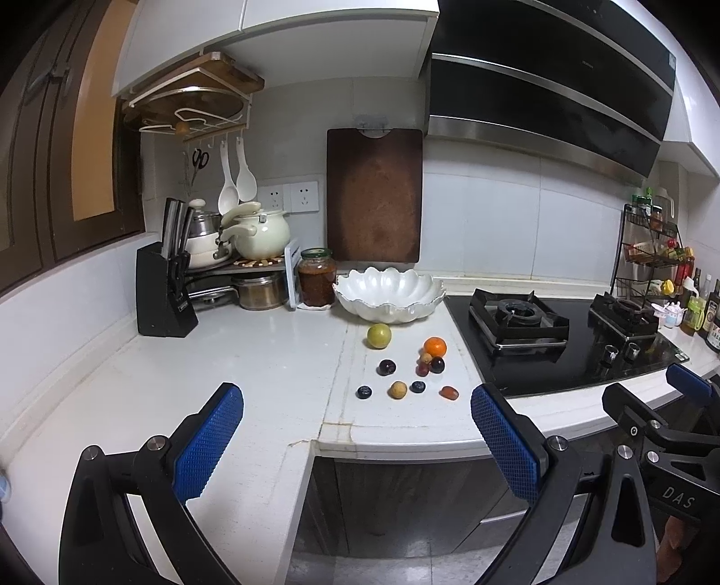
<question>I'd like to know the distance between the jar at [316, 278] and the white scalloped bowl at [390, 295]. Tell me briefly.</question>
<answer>Roughly 0.220 meters.</answer>
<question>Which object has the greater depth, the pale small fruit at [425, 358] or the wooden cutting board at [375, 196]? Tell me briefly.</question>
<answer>the wooden cutting board</answer>
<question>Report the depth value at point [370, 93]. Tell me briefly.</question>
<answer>0.621 meters.</answer>
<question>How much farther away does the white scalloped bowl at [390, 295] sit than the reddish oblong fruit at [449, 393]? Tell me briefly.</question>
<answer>Roughly 0.381 meters.</answer>
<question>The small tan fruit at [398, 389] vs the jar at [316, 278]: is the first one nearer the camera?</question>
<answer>Yes</answer>
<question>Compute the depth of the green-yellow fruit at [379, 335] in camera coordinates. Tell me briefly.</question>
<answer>Its depth is about 0.527 meters.</answer>
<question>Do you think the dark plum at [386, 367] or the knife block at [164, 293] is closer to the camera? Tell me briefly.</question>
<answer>The dark plum is nearer.</answer>
